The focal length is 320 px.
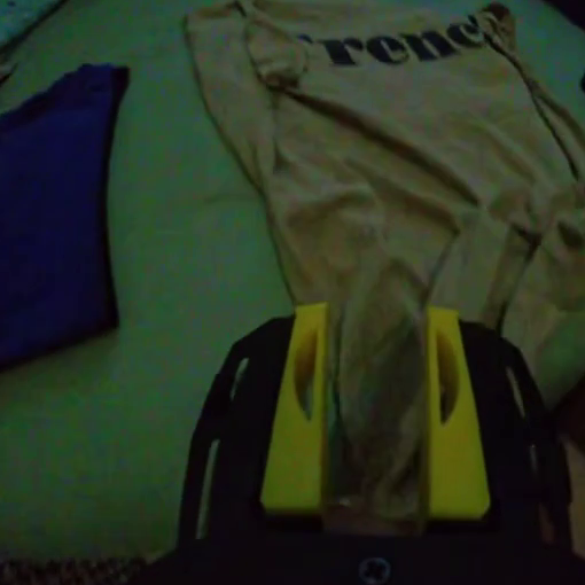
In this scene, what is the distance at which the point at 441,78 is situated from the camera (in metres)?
0.370

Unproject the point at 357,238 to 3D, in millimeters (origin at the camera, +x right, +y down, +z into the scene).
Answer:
(53, -47, 269)

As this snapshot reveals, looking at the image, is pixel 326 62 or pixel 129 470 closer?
pixel 129 470

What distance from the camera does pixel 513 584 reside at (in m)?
0.030

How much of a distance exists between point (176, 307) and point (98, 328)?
7.1 centimetres

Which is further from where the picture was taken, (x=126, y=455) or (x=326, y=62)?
(x=326, y=62)

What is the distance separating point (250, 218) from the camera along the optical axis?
0.286 m

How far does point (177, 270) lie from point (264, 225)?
8.4 cm

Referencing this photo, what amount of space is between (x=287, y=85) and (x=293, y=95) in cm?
1.8

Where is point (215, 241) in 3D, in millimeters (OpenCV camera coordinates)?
(-68, -44, 282)

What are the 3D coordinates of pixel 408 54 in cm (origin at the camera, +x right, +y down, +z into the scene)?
(14.4, -35.7, 38.8)

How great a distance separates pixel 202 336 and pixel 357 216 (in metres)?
0.164

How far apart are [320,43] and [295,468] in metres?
0.506

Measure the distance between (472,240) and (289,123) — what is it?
215 millimetres

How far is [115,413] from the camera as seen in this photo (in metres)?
0.251

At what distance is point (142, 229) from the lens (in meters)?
0.289

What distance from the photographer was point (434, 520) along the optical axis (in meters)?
0.052

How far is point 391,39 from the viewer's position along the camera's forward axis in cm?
39.8

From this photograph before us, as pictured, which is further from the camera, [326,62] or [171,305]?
[326,62]

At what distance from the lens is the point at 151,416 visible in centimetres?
25.0

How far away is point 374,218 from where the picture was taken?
27.4cm
